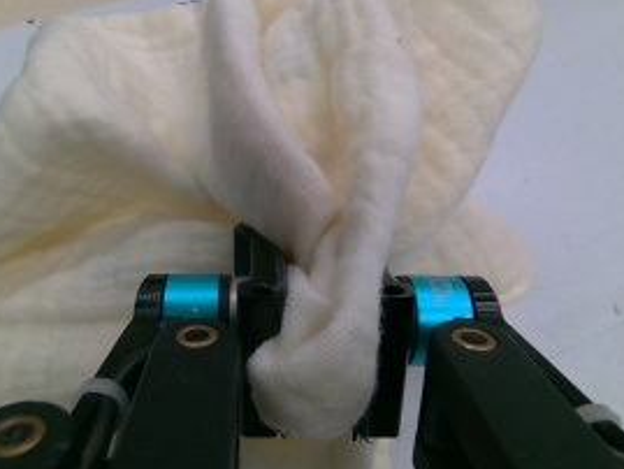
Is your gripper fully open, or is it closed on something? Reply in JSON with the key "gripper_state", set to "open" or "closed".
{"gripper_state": "closed"}
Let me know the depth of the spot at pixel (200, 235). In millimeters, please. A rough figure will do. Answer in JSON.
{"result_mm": 130}
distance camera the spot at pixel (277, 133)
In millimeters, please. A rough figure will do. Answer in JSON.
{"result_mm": 98}
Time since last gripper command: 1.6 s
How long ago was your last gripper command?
1.6 s ago
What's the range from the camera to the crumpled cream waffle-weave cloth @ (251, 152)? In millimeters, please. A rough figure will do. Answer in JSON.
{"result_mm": 98}
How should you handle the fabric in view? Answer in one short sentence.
Keep a steady grip and move it slowly so that it doesn't slip or snag.
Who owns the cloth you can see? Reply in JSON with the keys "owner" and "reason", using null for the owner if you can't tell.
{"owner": null, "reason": "The photo doesn't show who owns the cloth."}
